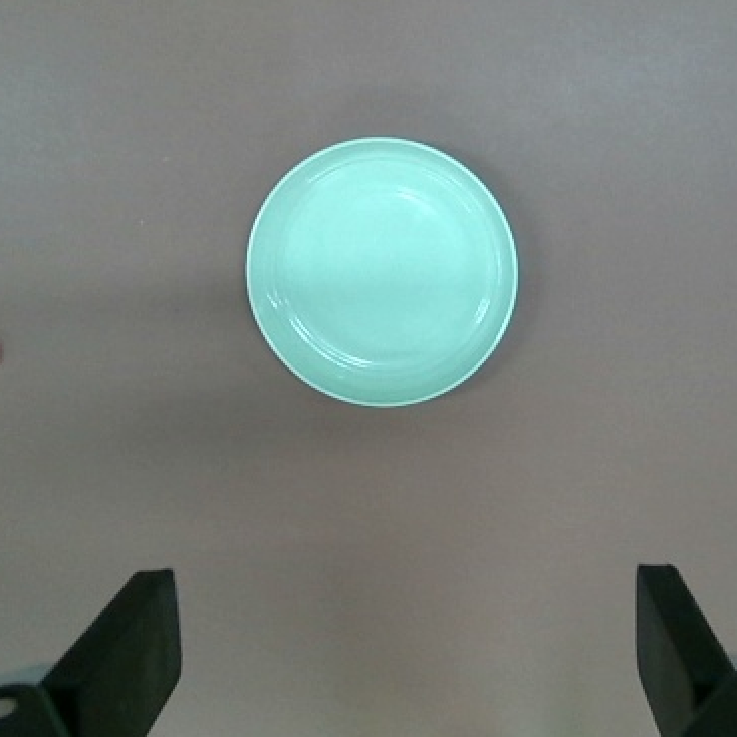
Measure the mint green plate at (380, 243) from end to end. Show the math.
Real size ≈ 19.7 cm
Opposite edges: (248, 271), (517, 271)
Size in the image = 517 − 248 = 269 px
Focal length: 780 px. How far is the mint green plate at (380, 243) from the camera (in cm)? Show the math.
Depth = focal length × real size / size in the image = 780 × 19.7 / 269 = 57.1 cm
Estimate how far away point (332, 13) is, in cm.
56.1
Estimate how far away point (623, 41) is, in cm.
55.8
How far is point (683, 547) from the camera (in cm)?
62.3
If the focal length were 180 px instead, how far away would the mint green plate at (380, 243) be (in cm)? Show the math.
Depth = focal length × real size / size in the image = 180 × 19.7 / 269 = 13.2 cm
